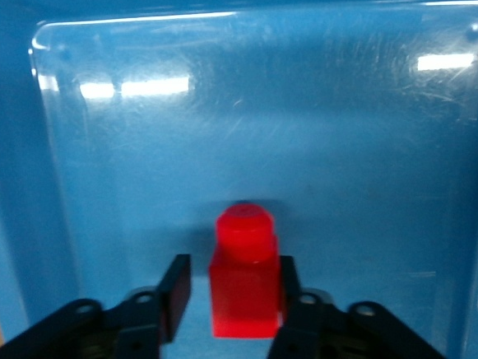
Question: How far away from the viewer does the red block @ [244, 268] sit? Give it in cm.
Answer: 14 cm

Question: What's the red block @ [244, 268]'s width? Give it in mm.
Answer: 30 mm

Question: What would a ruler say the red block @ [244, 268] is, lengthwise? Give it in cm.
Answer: 6 cm

